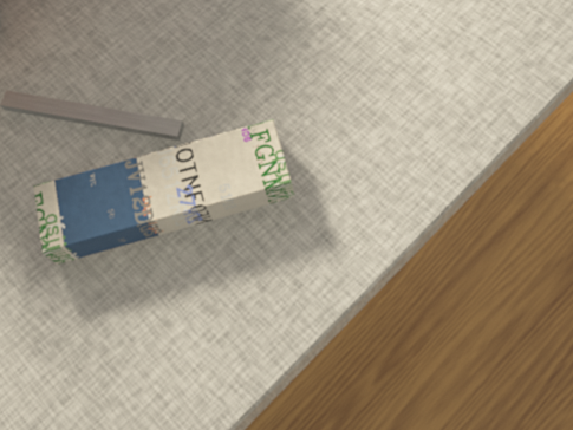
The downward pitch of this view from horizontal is 69 degrees.
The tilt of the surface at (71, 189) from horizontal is 0 degrees.
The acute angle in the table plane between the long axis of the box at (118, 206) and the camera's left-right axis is 15 degrees.
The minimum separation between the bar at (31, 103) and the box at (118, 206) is 0.016 meters.
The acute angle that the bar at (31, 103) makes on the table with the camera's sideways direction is 13 degrees.
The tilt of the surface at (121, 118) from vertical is 90 degrees.
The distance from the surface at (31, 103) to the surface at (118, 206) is 0.113 meters.
